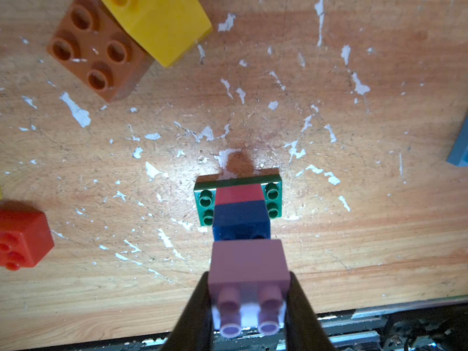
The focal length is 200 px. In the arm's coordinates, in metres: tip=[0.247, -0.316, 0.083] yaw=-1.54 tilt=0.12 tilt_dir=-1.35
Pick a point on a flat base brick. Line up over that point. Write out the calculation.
Flat base brick: at (272, 196)
Spot straight below the gripper: (246, 281)
Error right in the image ≈ 0.025 m
Error up in the image ≈ 0.009 m
Image right, in the arm's axes = (cos(yaw), sin(yaw)) = (cos(-1.54), sin(-1.54)) = (0.031, -1.000)
Image up, in the arm's axes = (-sin(yaw), cos(yaw)) = (1.000, 0.031)
Move = error right × image right + error up × image up = 0.025 × (0.031, -1.000) + 0.009 × (1.000, 0.031) = (0.010, -0.025) m
Target = tip + move = (0.247, -0.316) + (0.010, -0.025) = (0.257, -0.341) m
Distance to move = √(0.010² + (-0.025)²) = 0.027 m
Lined up to begin with (within 0.02 m)? 0.027 ≥ 0.02, so no
